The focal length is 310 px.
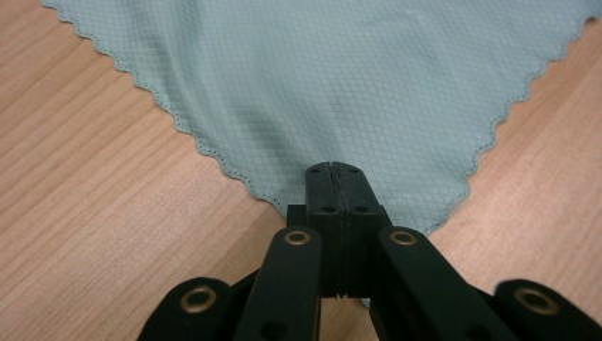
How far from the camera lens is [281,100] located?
0.127m

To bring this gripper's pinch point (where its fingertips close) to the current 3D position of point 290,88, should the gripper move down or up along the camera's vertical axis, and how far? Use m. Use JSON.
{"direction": "up", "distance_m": 0.042}

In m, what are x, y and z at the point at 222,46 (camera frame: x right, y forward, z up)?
(-0.035, 0.136, 0.055)

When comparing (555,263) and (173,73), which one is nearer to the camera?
(555,263)

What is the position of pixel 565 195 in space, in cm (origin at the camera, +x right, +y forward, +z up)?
(9.9, 11.4, -0.9)

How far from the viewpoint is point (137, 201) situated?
0.115 metres

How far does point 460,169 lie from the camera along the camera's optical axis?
4.61 inches

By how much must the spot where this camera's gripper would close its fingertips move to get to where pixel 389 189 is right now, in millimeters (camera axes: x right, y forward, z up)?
(23, 1, 0)

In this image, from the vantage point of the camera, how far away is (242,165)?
0.388 ft

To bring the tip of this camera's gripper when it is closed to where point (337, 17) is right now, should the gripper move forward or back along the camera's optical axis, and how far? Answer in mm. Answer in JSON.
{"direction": "forward", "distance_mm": 26}

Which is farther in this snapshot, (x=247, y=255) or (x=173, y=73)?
(x=173, y=73)

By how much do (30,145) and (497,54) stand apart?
0.649ft

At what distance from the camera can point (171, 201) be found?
0.115 m

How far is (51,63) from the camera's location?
13.4cm

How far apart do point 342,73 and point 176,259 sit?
9.8cm

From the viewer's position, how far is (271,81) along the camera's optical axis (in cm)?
13.0

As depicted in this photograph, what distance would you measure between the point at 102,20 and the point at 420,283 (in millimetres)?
168

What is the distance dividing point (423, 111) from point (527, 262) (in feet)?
0.215

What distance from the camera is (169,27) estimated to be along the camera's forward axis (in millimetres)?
139

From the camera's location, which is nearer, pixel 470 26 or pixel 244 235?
pixel 244 235

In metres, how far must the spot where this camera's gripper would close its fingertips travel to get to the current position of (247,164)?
0.032

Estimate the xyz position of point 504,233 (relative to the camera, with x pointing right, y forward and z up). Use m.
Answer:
(0.073, 0.110, -0.023)

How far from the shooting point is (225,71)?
0.432 feet

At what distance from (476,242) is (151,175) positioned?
122 mm

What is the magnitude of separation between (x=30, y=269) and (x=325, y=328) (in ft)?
0.344
